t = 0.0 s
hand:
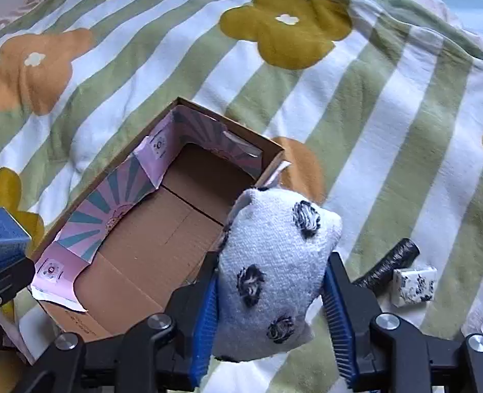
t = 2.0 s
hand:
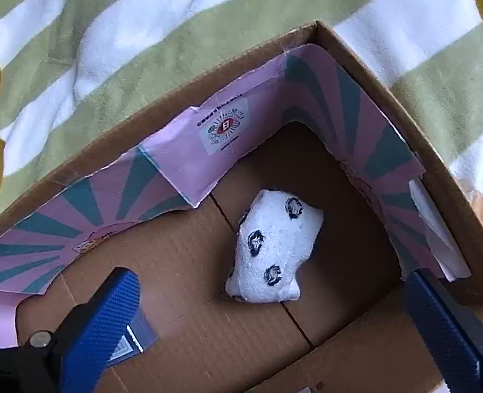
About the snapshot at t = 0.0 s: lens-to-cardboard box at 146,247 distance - 0.42 metres.
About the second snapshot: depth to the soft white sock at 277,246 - 0.17 metres.
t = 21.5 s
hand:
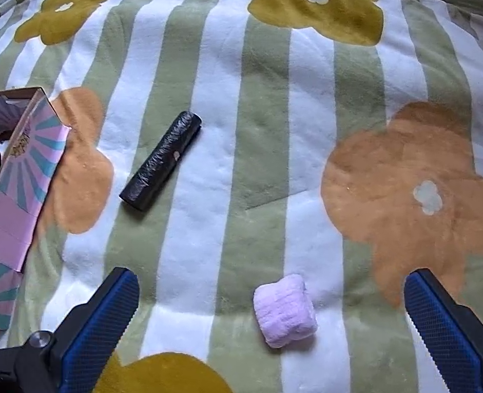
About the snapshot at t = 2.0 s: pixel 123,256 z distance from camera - 0.21 metres.
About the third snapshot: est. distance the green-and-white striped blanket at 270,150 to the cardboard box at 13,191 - 0.35 metres.
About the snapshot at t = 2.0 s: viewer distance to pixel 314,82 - 0.16 metres.
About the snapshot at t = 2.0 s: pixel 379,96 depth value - 0.12 metres.
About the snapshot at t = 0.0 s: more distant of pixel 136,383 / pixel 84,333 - Pixel 84,333.
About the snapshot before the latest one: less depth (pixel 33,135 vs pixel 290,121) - Pixel 290,121.
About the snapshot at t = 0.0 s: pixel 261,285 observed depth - 0.10 metres.
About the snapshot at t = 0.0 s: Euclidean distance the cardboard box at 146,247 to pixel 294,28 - 0.48 metres.
